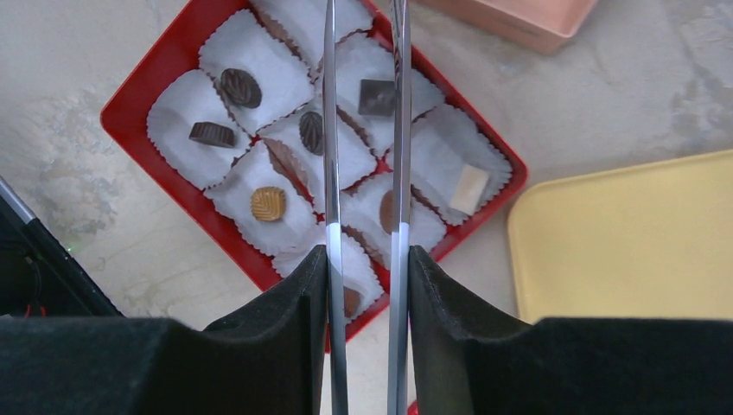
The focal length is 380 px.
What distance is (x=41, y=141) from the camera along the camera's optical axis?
342 mm

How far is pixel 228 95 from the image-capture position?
1.001ft

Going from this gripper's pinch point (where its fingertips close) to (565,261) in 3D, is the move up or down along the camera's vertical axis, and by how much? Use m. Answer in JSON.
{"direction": "down", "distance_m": 0.024}

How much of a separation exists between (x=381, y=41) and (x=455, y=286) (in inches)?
9.46

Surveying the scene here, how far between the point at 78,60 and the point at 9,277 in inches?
7.79

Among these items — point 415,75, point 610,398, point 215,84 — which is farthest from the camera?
point 215,84

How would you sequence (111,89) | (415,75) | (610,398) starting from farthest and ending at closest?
1. (111,89)
2. (415,75)
3. (610,398)

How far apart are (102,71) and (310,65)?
0.192 m

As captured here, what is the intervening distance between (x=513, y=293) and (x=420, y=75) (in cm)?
19.5

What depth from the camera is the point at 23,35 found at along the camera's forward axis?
329 millimetres

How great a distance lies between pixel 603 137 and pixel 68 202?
1.554 ft

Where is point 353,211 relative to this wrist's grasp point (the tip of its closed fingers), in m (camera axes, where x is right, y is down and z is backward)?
(-0.015, -0.017, -0.157)

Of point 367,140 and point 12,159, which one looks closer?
point 367,140

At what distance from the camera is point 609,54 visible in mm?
285

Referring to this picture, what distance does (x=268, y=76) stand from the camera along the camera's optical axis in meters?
0.303

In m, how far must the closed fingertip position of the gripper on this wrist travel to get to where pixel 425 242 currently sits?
0.157

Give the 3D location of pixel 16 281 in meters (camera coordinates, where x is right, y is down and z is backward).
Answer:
(-0.312, 0.059, -0.325)

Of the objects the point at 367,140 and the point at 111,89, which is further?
the point at 111,89

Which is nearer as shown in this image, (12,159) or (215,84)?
(215,84)

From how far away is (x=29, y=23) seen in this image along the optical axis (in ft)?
1.074

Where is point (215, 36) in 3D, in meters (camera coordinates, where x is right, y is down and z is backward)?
(-0.125, -0.140, -0.294)

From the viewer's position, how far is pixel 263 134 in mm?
309

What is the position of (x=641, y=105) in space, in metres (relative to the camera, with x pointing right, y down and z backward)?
(0.208, -0.084, -0.288)

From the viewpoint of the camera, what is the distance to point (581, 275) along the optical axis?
0.308 metres

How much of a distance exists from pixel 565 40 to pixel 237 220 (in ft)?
0.922

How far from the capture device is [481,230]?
1.030ft

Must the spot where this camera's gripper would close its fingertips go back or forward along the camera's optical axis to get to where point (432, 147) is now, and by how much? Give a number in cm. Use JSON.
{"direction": "forward", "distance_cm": 14.1}
